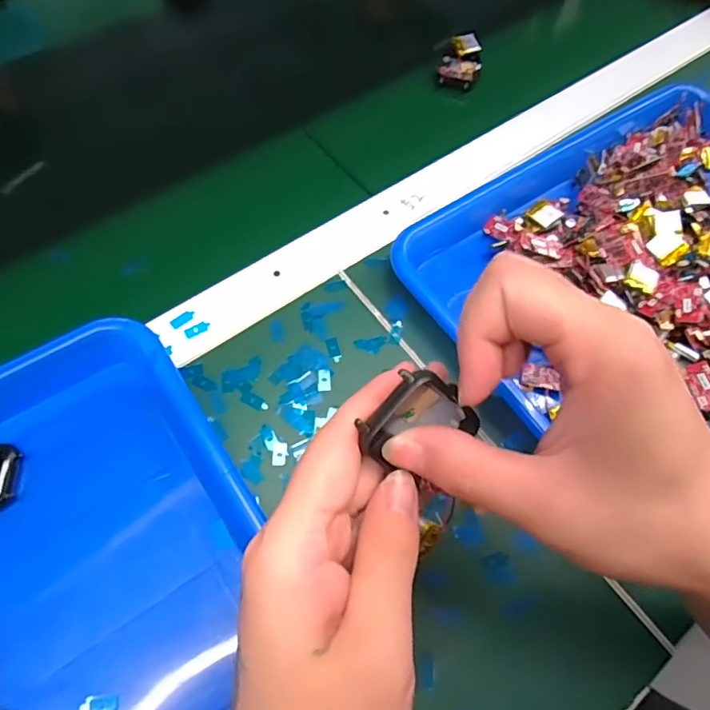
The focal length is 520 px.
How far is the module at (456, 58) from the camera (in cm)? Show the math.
Edges: (464, 33), (464, 91)
Real size ≈ 5.3 cm
Size in the image = 91 − 33 = 58 px
Depth = focal length × real size / size in the image = 520 × 5.3 / 58 = 47.5 cm
